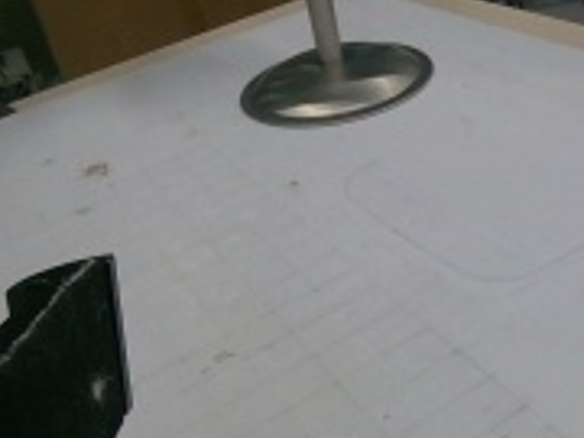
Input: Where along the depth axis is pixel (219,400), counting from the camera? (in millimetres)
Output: 288mm
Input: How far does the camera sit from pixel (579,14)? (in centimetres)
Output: 249.8cm
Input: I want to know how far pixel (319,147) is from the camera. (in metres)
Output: 0.464m
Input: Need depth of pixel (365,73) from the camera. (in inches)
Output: 21.0in
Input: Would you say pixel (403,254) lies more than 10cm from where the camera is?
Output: yes
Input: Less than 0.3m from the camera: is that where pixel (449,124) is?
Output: no
